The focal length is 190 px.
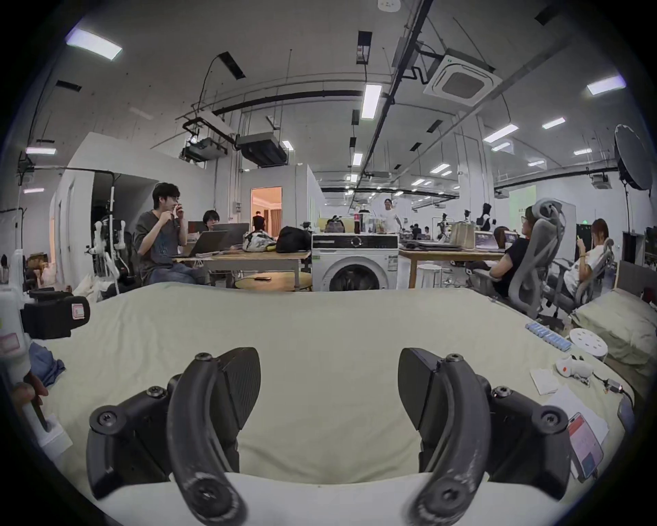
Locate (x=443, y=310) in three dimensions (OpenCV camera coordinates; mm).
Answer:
(456, 189, 674)

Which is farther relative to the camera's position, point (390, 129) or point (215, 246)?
point (390, 129)

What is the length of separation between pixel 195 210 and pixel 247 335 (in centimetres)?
580.2

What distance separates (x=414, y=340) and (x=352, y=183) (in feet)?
27.95

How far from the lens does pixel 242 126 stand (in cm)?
489.8

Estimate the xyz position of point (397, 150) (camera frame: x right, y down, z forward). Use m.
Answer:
(3.179, -5.236, 7.700)

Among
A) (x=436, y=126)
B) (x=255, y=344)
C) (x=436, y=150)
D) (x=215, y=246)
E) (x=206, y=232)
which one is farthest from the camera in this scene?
(x=436, y=150)

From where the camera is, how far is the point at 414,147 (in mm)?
7454

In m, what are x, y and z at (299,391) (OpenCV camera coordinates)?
(-0.055, 0.243, 0.314)

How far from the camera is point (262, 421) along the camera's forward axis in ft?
0.77

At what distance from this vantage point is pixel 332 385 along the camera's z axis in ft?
1.09

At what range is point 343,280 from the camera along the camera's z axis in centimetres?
132.6

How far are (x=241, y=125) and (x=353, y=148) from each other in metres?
4.96

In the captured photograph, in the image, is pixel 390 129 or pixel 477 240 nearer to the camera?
pixel 477 240

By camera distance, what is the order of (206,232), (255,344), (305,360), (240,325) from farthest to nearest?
1. (206,232)
2. (240,325)
3. (255,344)
4. (305,360)

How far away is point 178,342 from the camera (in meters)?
0.41

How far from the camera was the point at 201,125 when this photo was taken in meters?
3.63

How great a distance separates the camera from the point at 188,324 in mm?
531

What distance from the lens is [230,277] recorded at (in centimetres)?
165.2

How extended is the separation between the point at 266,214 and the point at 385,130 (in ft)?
18.85

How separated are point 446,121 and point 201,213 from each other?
29.351 ft

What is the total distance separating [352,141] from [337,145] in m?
0.78

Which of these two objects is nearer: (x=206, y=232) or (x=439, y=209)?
(x=206, y=232)
